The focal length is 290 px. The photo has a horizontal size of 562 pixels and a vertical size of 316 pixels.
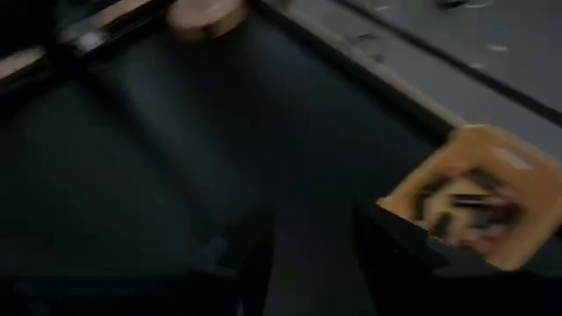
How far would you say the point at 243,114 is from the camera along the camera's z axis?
1.392 feet

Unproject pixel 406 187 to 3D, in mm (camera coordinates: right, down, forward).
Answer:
(125, 29, 291)

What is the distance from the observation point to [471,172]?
0.311 meters

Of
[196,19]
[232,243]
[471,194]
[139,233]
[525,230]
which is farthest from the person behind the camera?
[196,19]

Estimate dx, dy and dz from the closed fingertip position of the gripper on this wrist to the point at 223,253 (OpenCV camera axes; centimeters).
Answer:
(-2.4, 0.3, -4.5)

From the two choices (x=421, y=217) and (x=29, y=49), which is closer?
(x=421, y=217)

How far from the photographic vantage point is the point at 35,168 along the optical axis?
44.1 cm

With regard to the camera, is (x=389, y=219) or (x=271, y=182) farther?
(x=271, y=182)

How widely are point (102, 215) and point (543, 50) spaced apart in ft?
6.565

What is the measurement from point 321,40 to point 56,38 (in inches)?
19.04

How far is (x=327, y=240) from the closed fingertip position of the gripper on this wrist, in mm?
215

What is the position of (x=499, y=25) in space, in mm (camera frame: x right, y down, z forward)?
(1214, -754, 1585)

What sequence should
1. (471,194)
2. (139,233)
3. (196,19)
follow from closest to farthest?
1. (471,194)
2. (139,233)
3. (196,19)

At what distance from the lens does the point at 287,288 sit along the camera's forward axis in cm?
29.1

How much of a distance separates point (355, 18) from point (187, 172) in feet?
5.872

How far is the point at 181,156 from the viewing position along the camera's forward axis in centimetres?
40.4

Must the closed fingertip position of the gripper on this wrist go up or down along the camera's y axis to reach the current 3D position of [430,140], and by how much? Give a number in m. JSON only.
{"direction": "up", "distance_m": 0.042}

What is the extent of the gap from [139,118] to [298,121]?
0.261m

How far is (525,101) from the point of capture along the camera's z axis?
1.290 metres

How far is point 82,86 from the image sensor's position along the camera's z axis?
53.2 cm

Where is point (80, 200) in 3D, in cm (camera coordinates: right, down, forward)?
(-28.4, 5.8, 39.4)

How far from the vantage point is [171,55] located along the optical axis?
1.746 ft

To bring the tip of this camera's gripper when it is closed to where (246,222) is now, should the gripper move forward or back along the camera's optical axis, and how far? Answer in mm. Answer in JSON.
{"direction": "back", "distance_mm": 26}

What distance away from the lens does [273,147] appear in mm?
385

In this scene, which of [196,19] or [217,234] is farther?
[196,19]

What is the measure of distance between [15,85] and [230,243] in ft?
2.314

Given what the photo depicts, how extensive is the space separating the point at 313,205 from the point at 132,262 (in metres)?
0.225
